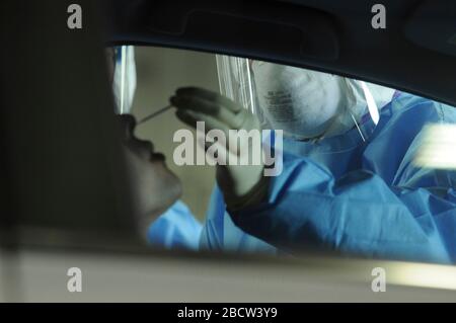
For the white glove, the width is 8 cm.
